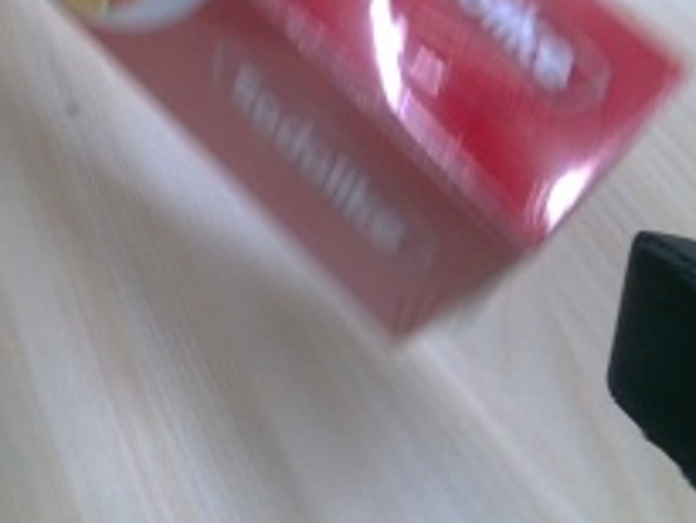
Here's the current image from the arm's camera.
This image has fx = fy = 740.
[request] Is the spot at pixel <137, 351> at less than 400 millimetres from the camera?
[reply] yes
[request] Is the spot at pixel <473, 79> at less than 210 millimetres from the camera?
[reply] yes
[request] Is the spot at pixel <521, 66> at less than 300 millimetres from the camera?
[reply] yes
[request] Is the spot at pixel <100, 212> at less than 100 millimetres from the camera?
[reply] no
[request] Is the spot at pixel <348, 392> at less than 90 millimetres from the camera?
[reply] no
